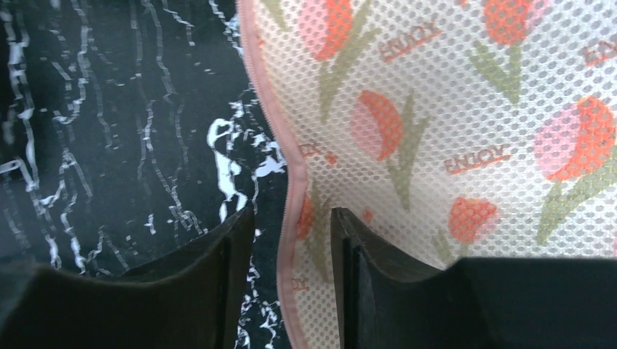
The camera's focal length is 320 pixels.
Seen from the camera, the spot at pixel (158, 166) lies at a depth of 21.5 cm.
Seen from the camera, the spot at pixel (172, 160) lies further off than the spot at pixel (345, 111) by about 7.7 cm.
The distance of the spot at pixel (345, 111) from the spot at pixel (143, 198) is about 17.2 cm.
